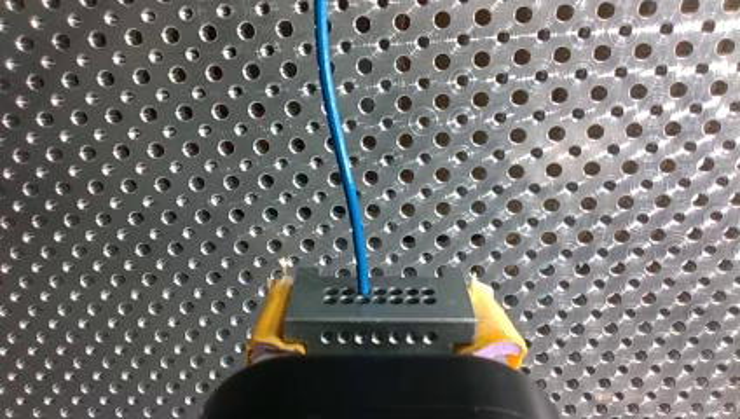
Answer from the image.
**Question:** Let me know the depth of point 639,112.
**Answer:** I'd say 276 mm.

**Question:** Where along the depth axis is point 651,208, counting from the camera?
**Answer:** The camera is 293 mm from point 651,208.

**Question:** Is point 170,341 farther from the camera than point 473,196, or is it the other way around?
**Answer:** The farther one is point 170,341.

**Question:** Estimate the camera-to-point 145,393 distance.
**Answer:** Its depth is about 357 mm.

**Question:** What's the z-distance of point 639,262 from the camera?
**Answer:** 305 mm from the camera.

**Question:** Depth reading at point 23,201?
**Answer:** It's about 312 mm away.

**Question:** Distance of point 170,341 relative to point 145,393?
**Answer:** 48 mm or so.

